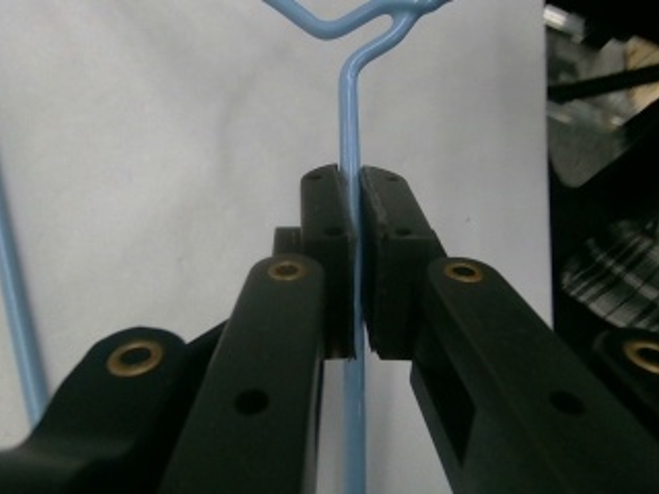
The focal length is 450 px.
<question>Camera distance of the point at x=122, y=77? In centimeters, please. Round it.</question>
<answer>15 cm</answer>
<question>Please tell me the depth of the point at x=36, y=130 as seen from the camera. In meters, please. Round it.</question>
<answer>0.13 m</answer>
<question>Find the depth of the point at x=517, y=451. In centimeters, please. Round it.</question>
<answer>4 cm</answer>
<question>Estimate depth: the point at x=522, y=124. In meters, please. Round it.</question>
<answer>0.20 m</answer>
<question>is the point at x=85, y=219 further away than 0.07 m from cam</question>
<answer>yes</answer>
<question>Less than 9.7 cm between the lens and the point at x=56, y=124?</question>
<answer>no</answer>
